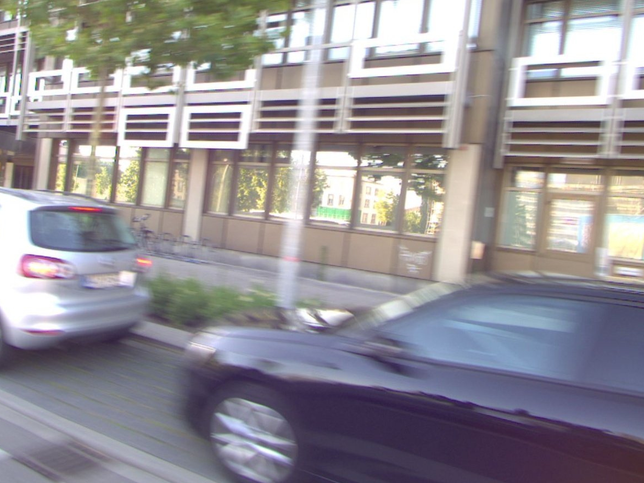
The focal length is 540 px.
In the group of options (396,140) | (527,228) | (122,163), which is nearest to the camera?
(396,140)

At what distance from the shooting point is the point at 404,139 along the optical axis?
42.8ft

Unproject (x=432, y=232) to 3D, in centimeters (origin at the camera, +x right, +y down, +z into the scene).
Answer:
(248, -19, 1295)

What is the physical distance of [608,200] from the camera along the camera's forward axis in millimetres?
13684

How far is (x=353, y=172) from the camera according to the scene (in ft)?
44.6

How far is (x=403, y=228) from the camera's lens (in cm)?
1314

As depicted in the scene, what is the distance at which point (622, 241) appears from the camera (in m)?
13.6

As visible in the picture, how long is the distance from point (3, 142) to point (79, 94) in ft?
18.9

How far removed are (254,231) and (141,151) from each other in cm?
516

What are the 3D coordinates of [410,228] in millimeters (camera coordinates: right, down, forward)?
(2014, -287, 13075)

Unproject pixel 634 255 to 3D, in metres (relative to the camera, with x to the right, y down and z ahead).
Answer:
(7.01, 0.31, 13.46)

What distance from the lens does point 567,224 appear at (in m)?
14.1

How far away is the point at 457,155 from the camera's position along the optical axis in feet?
41.1

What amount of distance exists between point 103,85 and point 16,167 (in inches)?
797

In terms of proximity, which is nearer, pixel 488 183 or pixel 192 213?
pixel 488 183

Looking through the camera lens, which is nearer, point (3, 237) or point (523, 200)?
point (3, 237)

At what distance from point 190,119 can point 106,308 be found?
10.7 m

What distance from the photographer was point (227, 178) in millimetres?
15747

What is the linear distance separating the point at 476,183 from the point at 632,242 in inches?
159

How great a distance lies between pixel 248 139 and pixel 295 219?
31.2ft

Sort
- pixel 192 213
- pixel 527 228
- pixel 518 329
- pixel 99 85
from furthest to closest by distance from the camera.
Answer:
pixel 192 213 > pixel 527 228 > pixel 99 85 > pixel 518 329

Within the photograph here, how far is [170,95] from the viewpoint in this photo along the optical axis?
24.1 ft

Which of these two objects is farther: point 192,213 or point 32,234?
point 192,213
